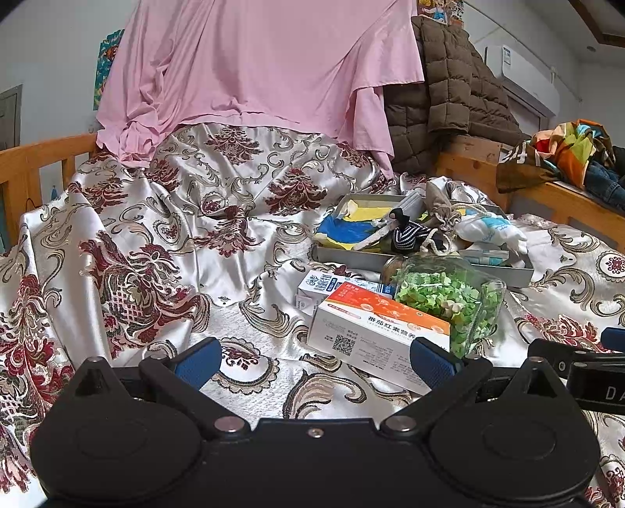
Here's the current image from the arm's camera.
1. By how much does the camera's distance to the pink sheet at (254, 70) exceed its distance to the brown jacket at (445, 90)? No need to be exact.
18 centimeters
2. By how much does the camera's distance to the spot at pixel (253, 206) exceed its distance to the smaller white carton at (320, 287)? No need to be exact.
25 centimeters
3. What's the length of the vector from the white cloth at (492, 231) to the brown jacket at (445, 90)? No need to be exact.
64 centimeters
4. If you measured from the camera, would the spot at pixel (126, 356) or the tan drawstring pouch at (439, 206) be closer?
The spot at pixel (126, 356)
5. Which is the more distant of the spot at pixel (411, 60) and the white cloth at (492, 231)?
The spot at pixel (411, 60)
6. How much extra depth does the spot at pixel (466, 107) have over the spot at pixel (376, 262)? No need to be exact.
29 centimeters
